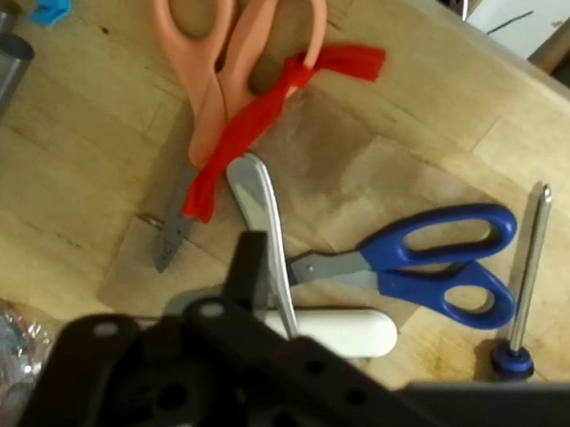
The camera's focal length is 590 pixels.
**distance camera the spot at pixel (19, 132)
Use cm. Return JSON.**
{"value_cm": 34.9}

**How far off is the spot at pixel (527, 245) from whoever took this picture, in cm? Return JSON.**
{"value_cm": 29.5}

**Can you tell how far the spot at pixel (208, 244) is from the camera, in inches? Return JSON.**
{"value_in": 13.8}

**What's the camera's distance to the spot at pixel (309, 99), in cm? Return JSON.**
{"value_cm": 28.8}

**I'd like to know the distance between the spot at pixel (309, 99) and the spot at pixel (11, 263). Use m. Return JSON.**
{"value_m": 0.244}

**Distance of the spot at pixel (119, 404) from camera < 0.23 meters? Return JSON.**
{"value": true}

